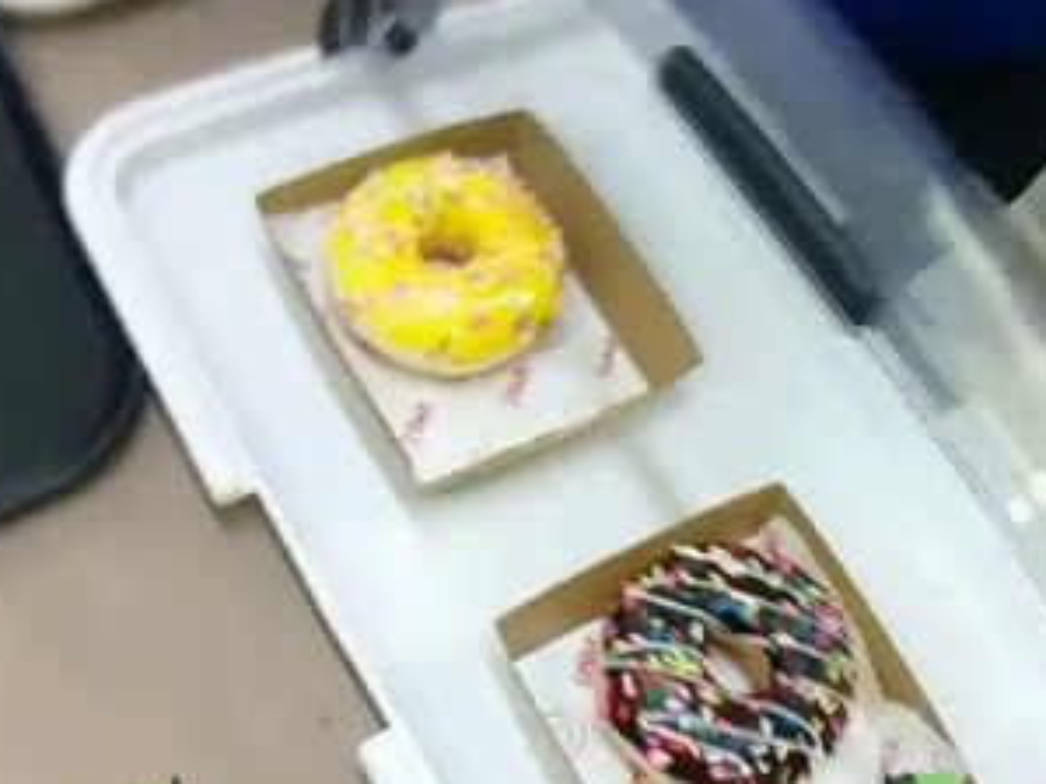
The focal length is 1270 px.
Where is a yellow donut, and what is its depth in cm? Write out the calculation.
Location: (446, 257)
Opposite edges: (330, 264), (564, 264)
Apparent span = 564 − 330 = 234 px
Actual span ≈ 9.1 cm
Depth = focal length × actual span / apparent span = 1270 × 9.1 / 234 = 49.4 cm
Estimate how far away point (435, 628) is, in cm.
44.8
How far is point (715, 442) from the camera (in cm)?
51.7
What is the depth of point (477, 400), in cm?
49.5
